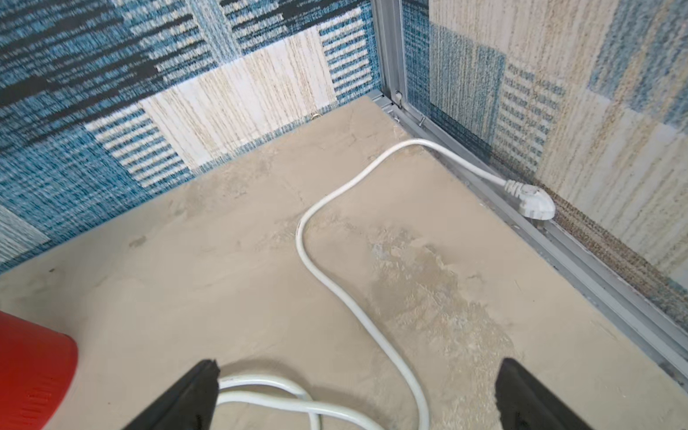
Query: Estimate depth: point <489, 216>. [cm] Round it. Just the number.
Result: 30
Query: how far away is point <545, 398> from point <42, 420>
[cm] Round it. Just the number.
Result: 40
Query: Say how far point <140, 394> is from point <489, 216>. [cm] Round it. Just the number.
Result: 37
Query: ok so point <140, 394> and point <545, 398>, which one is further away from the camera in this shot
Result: point <140, 394>
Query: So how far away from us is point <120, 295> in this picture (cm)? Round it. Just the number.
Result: 35
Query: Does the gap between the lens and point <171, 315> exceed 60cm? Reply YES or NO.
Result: NO
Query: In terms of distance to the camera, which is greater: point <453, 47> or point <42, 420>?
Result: point <453, 47>
